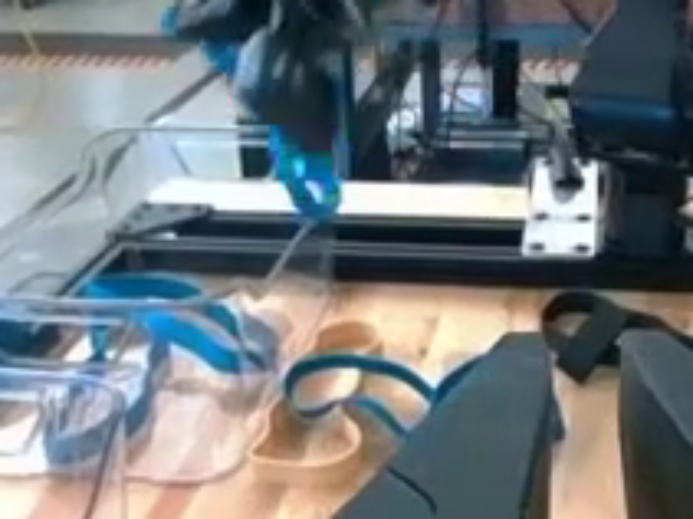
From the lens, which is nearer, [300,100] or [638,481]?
[638,481]

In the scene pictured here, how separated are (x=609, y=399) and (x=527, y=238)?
6.86 inches

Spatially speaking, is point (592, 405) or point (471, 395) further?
point (592, 405)

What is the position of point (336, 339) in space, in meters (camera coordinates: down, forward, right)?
(0.048, 0.656, -0.004)

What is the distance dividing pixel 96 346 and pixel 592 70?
339 mm

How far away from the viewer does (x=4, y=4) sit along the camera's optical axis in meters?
5.63

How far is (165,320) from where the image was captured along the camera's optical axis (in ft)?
2.08

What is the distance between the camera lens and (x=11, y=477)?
0.56m

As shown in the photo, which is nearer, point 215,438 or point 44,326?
point 215,438

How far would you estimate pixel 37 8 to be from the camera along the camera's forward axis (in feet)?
18.29

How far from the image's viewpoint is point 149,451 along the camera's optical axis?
0.57 metres

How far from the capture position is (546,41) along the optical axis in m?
1.59

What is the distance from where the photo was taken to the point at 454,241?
30.30 inches

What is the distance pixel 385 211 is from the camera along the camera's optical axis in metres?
0.81

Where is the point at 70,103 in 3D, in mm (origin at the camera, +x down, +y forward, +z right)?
(-608, 4261, -1045)

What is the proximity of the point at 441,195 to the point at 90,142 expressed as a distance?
3011 mm

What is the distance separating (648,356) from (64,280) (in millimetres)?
675

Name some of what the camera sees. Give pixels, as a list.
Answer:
- black rubber band (586, 349)
- blue rubber band (300, 165)
